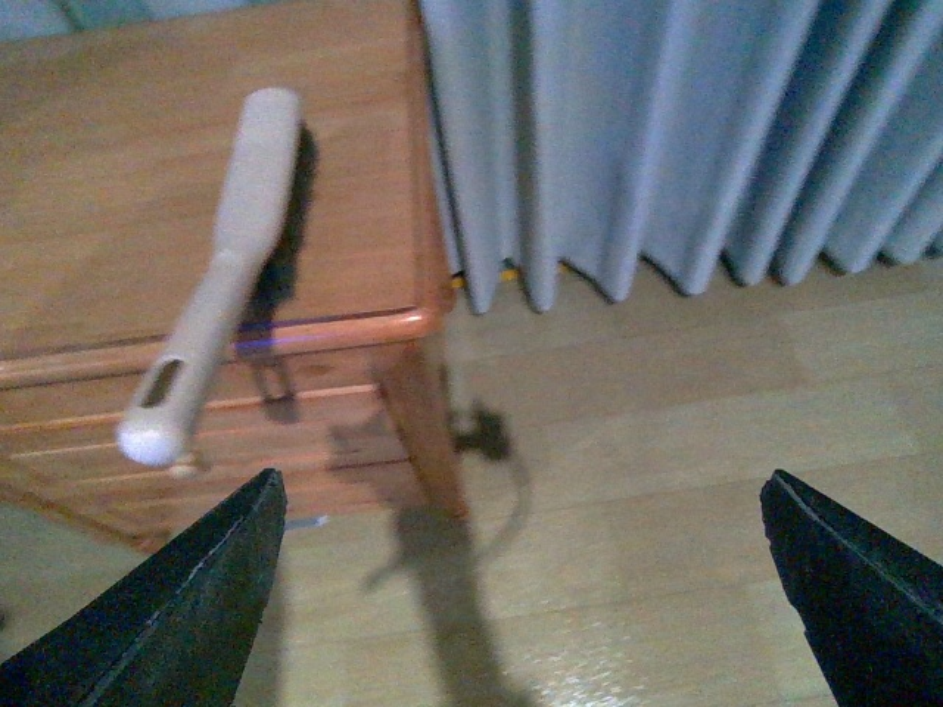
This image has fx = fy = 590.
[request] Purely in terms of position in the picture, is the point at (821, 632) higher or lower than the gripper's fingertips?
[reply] In the picture, the point at (821, 632) appears lower than the gripper's fingertips.
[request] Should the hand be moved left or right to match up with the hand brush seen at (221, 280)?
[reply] I'm going with left.
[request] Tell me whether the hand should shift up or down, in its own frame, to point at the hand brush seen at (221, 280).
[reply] Move down.
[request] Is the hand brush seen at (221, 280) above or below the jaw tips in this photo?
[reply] The hand brush seen at (221, 280) appears above the jaw tips in the photo.
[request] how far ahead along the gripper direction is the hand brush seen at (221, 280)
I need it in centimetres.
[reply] 19.0 centimetres from the fingertips.
